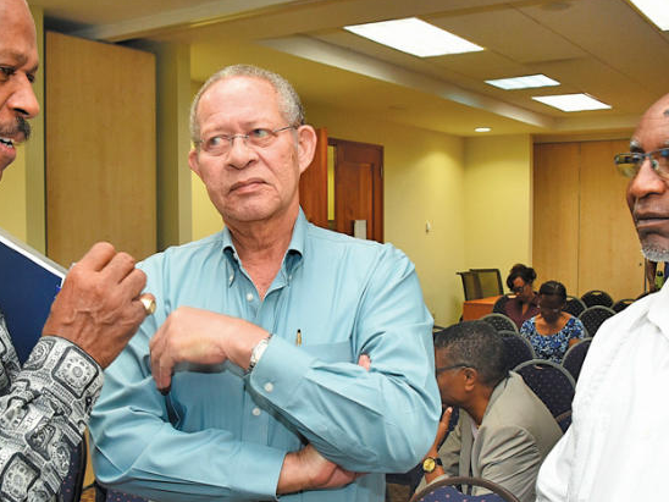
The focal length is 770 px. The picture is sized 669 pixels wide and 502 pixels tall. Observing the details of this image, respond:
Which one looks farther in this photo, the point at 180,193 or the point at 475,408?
the point at 180,193

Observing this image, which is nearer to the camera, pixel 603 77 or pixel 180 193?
pixel 180 193

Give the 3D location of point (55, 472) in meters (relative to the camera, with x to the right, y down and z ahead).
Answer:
(-0.33, 0.26, 0.89)

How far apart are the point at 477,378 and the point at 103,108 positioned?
14.4 ft

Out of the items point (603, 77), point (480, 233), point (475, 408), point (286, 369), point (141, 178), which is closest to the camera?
point (286, 369)

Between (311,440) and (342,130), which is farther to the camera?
(342,130)

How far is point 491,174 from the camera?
47.9ft

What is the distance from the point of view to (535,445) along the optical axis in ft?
9.78

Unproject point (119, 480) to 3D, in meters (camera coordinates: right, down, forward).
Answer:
(-0.38, 0.41, 1.34)

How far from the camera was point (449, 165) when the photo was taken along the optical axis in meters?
14.2

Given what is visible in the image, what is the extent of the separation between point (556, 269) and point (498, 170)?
2.32 m

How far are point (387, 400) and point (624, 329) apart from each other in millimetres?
651

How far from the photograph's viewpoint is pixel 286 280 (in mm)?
1547

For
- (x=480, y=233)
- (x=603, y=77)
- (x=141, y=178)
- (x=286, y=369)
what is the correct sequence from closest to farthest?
(x=286, y=369) < (x=141, y=178) < (x=603, y=77) < (x=480, y=233)

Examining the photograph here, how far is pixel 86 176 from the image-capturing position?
6298 mm

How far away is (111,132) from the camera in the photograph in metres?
6.46

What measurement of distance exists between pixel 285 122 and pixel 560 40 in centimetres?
689

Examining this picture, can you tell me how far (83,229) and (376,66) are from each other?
409 centimetres

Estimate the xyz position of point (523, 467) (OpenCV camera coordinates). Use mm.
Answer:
(728, 835, 2961)

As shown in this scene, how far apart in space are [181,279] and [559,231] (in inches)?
563

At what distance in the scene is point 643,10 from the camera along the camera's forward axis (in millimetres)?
6739

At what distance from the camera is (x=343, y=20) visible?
6.16 meters

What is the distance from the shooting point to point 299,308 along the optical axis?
1.52 metres
